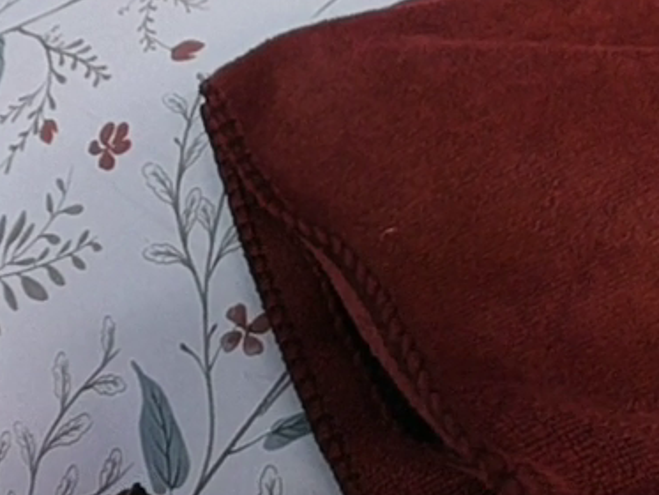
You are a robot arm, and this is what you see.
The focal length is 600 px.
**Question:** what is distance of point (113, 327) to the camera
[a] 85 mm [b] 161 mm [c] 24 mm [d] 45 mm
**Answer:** b

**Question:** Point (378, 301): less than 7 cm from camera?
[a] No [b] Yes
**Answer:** a

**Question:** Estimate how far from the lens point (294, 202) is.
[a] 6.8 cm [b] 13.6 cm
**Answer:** b

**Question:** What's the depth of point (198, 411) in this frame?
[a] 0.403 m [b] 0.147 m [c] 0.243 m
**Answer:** b

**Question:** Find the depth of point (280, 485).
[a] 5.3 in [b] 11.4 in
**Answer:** a

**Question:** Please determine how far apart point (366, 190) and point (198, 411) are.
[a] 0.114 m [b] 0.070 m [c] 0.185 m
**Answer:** b

